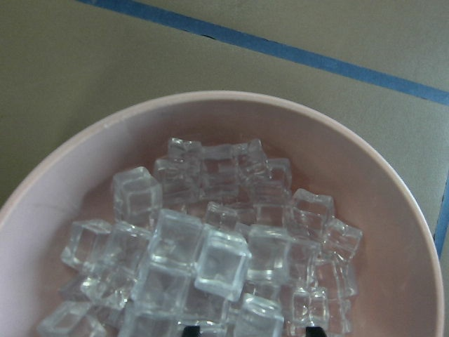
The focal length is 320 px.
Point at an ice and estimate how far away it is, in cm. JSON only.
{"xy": [223, 261], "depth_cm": 15.6}
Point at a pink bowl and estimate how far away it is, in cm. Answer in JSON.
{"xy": [398, 303], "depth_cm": 16.8}
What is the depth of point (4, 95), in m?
0.21
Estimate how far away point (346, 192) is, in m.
0.18
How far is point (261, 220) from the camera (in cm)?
19.5
